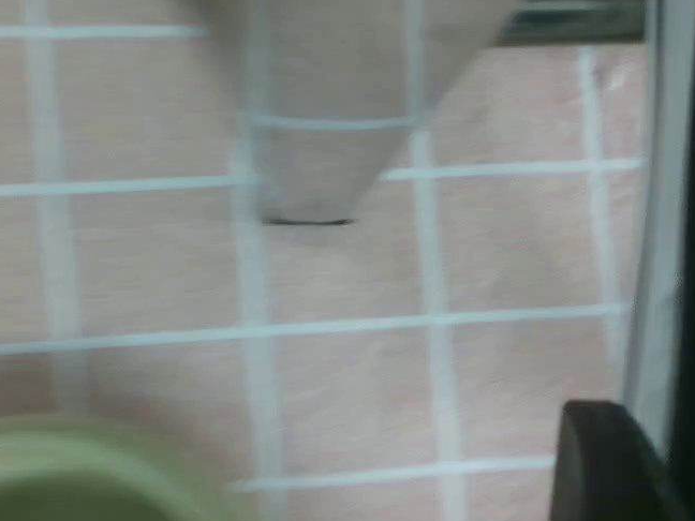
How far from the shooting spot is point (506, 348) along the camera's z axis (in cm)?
25.4

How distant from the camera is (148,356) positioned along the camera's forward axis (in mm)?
244

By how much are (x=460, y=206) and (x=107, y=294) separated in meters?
0.093

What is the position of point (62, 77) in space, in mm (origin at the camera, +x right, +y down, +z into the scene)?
(-71, -46, 243)

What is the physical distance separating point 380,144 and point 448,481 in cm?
8.9

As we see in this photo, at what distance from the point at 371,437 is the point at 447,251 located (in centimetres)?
5.2

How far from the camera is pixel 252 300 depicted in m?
0.247

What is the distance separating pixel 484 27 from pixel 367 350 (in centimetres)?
9.1

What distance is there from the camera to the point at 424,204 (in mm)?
252

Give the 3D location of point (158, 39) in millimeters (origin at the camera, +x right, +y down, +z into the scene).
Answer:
(-48, -56, 245)

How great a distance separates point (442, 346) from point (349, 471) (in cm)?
4.0

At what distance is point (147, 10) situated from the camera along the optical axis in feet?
0.805

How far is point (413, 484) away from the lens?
0.822 ft

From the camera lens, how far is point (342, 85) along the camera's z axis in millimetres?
250

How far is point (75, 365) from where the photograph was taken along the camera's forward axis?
0.795ft

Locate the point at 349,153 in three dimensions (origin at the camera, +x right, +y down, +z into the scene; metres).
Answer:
(0.000, -0.028, 0.250)

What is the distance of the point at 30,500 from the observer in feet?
0.749
